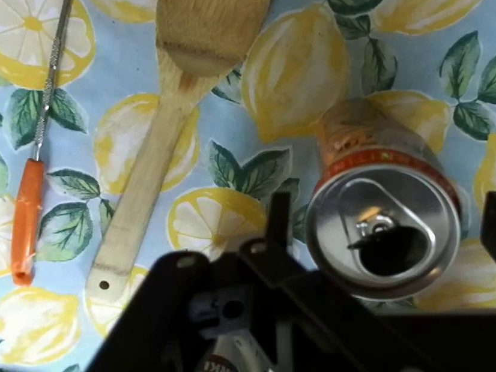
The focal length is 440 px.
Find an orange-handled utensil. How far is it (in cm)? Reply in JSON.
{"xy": [30, 189], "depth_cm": 30.0}
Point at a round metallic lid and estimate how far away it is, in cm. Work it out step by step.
Pixel: (379, 207)
Edges: (324, 183), (440, 275)
Size in the image = √((440 - 324)² + (275 - 183)²) = 148 px
Physical size ≈ 5.4 cm
Distance = focal length × physical size / size in the image = 440 × 5.4 / 148 = 16.1 cm
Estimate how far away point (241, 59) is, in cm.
28.0
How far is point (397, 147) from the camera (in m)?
0.154
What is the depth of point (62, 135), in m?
0.301
